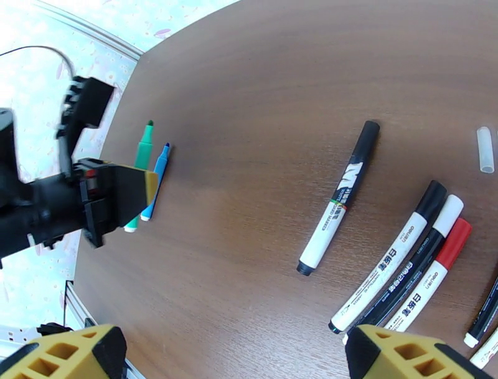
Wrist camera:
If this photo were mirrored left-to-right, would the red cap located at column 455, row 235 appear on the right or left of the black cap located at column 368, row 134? left
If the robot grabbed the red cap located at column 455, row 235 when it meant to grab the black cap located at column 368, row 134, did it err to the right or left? right
